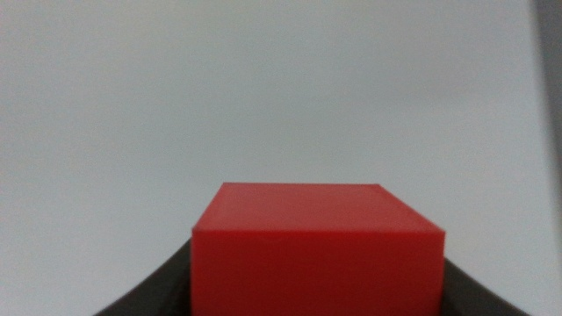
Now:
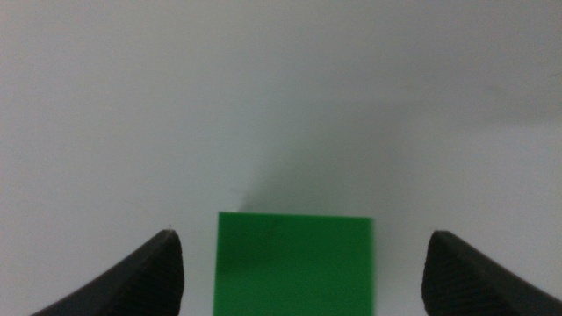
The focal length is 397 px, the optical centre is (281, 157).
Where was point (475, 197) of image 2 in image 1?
[42, 90]
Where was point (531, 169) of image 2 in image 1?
[92, 64]
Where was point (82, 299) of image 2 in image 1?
on the gripper
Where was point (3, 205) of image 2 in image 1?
out of view
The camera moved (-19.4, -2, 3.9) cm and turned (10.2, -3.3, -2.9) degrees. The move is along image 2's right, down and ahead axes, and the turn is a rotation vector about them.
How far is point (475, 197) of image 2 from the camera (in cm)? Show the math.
Same point in image 1: (42, 90)
Lens distortion: small
Without the rotation = (42, 90) rotated by (-10.2, 3.3, 2.9) degrees = (77, 151)
Disparity in x = 77 - 475 = -398 px
Pixels from centre = 77 - 281 = -204 px
Depth = (focal length × move right - pixels from centre × move ahead) / disparity = (397 × (-19.4) - (-204) × 3.9) / (-398) = (-7701.8 - (-795.6)) / (-398) = -6906.2 / (-398) = 17.4 cm
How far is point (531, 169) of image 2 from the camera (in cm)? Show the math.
Same point in image 1: (92, 64)
Lens distortion: small
Without the rotation = (92, 64) rotated by (-10.2, 3.3, 2.9) degrees = (127, 129)
Disparity in x = 127 - 531 = -404 px
Pixels from centre = 127 - 281 = -154 px
Depth = (focal length × move right - pixels from centre × move ahead) / disparity = (397 × (-19.4) - (-154) × 3.9) / (-404) = (-7701.8 - (-600.6)) / (-404) = -7101.2 / (-404) = 17.6 cm
